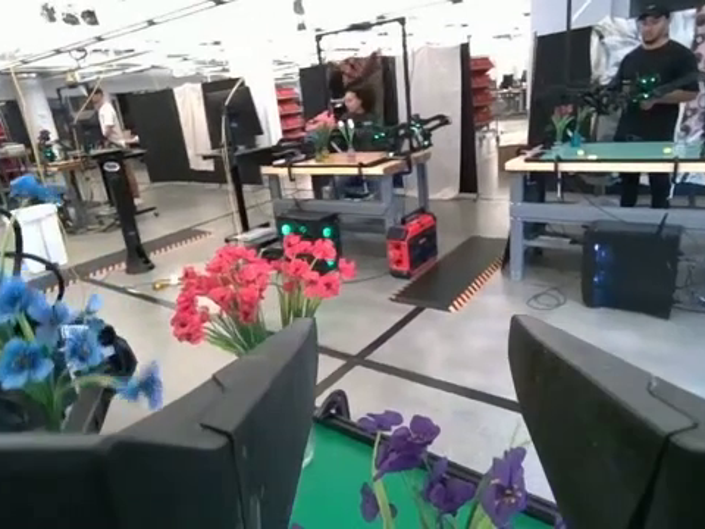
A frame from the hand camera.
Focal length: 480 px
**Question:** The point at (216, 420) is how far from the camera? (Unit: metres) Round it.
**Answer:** 0.06 metres

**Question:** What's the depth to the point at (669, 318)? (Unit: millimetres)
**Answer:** 2472 millimetres

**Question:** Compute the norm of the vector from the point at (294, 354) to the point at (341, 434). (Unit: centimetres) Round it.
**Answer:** 76 centimetres

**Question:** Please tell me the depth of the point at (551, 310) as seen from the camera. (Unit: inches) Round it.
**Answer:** 108 inches

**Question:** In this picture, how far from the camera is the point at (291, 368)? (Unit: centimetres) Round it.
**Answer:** 9 centimetres

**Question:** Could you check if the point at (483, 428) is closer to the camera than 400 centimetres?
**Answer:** Yes

